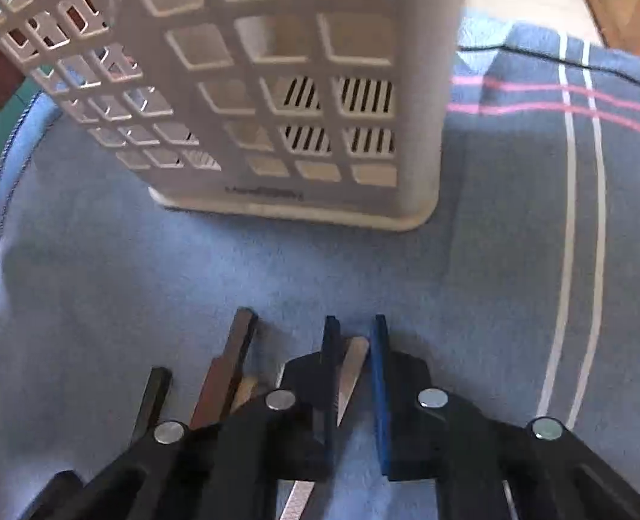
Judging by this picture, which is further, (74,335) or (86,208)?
(86,208)

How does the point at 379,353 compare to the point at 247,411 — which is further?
the point at 379,353

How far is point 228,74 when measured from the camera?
0.077 meters

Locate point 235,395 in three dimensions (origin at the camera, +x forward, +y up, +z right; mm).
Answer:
(127, -49, -32)

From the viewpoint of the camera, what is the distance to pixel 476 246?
0.129 metres

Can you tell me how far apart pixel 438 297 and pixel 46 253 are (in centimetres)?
19.8

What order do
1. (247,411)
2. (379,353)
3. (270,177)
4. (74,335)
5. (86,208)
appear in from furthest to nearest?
(86,208) → (74,335) → (270,177) → (379,353) → (247,411)

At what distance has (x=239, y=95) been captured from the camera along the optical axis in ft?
0.296

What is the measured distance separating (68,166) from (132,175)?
0.167 feet

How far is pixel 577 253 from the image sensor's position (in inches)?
4.45

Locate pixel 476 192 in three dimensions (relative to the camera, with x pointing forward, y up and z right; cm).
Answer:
(13.5, 2.6, 6.1)

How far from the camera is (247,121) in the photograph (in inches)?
3.75

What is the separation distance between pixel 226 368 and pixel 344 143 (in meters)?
0.086

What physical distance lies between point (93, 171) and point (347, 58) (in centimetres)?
17.3

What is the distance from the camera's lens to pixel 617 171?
0.373ft

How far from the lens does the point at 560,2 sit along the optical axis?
77.5 cm

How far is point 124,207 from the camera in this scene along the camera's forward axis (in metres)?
0.169

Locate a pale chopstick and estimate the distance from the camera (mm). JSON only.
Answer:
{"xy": [297, 506], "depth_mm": 109}

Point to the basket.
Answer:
(273, 55)
